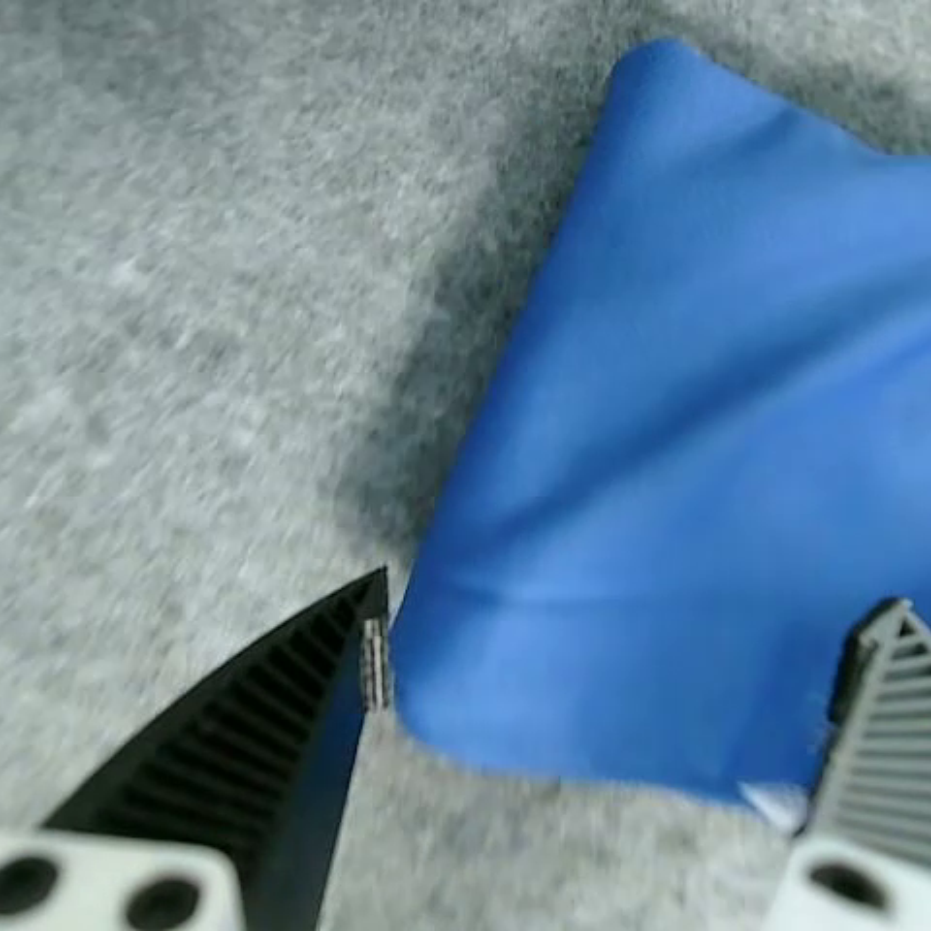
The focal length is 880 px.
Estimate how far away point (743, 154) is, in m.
0.153
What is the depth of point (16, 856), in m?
0.073
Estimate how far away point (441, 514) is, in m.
0.159
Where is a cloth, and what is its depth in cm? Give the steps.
Location: (745, 429)
Endpoints: (723, 70), (723, 800)
Span in the image = 800 - 70 = 730 px
Real span ≈ 13.1 cm
Distance from the camera = focal length * real span / span in the image = 880 * 13.1 / 730 = 15.8 cm
